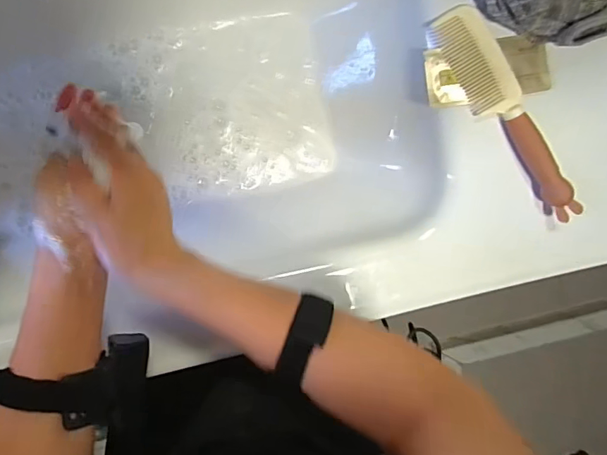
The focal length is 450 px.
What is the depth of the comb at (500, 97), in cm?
42.8
